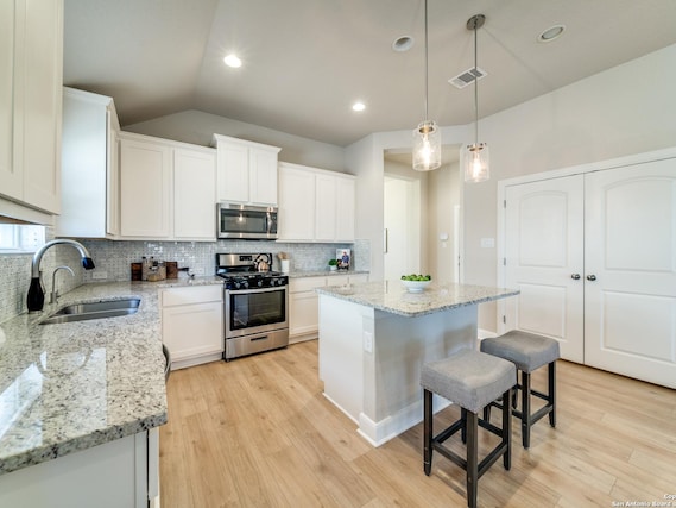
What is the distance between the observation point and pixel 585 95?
282cm

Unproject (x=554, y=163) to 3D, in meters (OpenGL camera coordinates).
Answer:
(2.34, 0.98, -3.05)

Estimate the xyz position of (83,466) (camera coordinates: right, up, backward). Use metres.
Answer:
(-0.52, -0.43, -0.56)

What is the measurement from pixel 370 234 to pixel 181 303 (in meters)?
2.59

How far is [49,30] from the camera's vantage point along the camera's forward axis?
96cm

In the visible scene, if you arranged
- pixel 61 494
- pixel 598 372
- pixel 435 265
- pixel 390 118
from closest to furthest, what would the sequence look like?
pixel 61 494 < pixel 598 372 < pixel 390 118 < pixel 435 265

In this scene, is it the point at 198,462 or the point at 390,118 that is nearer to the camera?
the point at 198,462

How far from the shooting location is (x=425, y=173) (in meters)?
5.68

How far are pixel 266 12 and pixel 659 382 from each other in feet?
14.5

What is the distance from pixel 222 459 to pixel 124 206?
2455 millimetres

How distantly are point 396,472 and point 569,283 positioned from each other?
2.72 metres

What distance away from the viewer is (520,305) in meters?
3.35

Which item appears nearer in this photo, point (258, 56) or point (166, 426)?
point (166, 426)

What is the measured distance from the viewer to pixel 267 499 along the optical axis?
141 cm

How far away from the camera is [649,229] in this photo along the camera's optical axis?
2527 mm

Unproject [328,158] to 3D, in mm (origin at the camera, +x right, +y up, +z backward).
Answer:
(-158, 1543, -4518)

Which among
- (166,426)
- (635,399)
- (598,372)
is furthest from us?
(598,372)

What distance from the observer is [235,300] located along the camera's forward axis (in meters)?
2.99

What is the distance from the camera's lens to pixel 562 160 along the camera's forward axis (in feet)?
9.83

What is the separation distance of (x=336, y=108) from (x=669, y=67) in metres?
2.98

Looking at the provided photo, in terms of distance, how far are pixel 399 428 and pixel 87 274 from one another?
320 centimetres

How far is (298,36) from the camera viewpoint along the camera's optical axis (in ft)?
7.19

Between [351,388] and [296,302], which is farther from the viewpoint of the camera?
[296,302]
